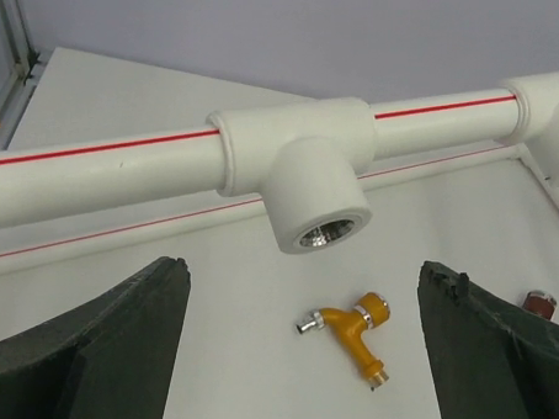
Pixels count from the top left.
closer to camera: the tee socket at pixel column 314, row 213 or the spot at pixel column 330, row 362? the tee socket at pixel column 314, row 213
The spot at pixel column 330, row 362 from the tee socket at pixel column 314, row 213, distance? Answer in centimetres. 41.1 centimetres
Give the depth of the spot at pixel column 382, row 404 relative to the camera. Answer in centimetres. 52.6 centimetres
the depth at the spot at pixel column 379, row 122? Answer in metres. 0.195 metres
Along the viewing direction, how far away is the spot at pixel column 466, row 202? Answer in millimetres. 708 millimetres
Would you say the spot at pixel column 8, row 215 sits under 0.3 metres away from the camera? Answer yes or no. yes
